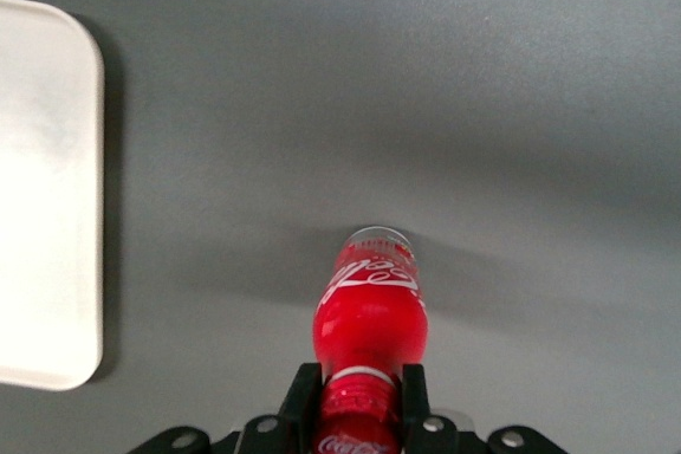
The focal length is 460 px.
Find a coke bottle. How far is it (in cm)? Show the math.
Pixel: (369, 324)
Edge pixels: (315, 354), (421, 355)
Span in pixels = sqrt((421 - 315)^2 + (355 - 354)^2) = 106 px
Real span ≈ 4.1 cm
Distance = focal length * real span / span in pixels = 460 * 4.1 / 106 = 17.8 cm
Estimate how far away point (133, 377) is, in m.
0.341
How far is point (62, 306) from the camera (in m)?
0.326
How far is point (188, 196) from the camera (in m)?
0.305
